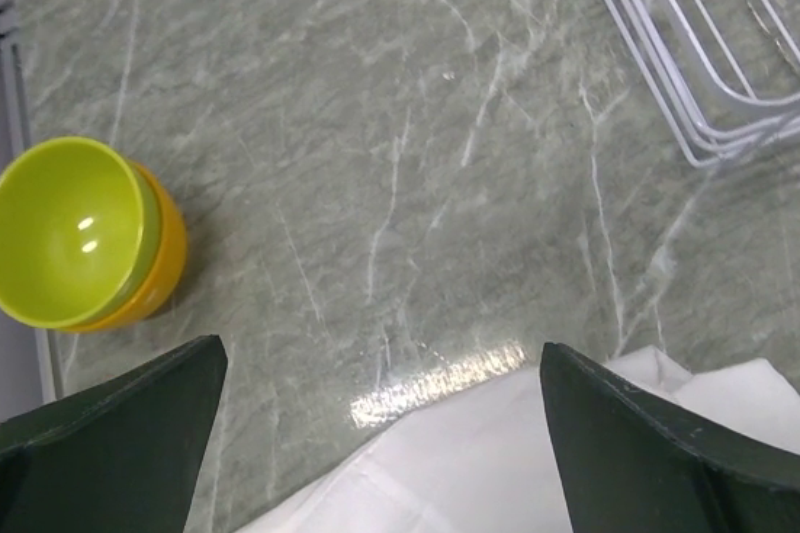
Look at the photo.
Starting at the middle of the photo, does the path to the orange bowl seen at (161,281) head towards or away from the right border?
A. towards
B. away from
B
Using clock directions with 12 straight ahead, is the orange bowl seen at (161,281) nearer 3 o'clock or 9 o'clock for someone in front of the camera facing it?
A. 3 o'clock
B. 9 o'clock
A
Is the yellow-green bowl seen at (67,241) lost if only the right half of the frame is kept?
A. yes
B. no
A
